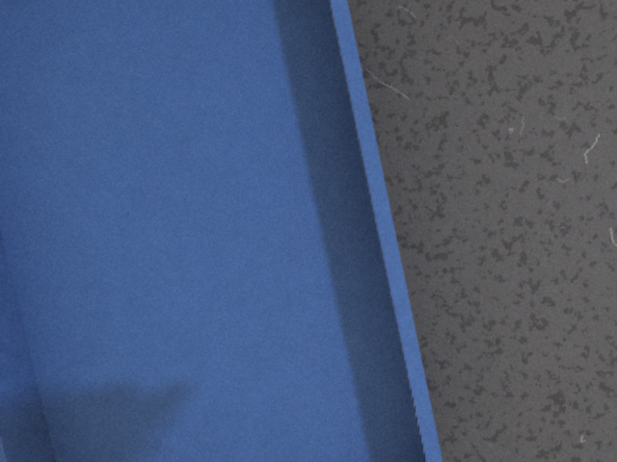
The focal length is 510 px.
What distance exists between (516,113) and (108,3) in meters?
0.200

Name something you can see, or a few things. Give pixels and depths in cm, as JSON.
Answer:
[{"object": "tray", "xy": [198, 240], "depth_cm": 24.7}]

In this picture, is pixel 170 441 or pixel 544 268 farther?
pixel 170 441

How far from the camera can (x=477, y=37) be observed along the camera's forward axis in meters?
0.231

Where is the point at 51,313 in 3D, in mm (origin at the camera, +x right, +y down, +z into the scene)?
(-131, 42, 258)

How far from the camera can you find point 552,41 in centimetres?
22.8

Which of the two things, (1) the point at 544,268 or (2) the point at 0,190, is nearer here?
(1) the point at 544,268

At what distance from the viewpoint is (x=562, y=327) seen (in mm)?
235

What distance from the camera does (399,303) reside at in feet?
0.683

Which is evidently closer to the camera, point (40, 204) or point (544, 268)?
point (544, 268)

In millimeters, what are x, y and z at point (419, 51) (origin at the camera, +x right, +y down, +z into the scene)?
(51, -83, 234)

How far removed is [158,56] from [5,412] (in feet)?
0.599

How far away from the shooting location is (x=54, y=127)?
0.251m

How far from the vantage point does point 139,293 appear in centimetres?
25.2

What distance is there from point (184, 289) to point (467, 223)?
13.9cm

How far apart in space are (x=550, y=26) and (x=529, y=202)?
7.9 cm

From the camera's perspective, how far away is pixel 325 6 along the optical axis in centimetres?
23.4

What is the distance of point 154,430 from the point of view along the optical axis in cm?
25.6
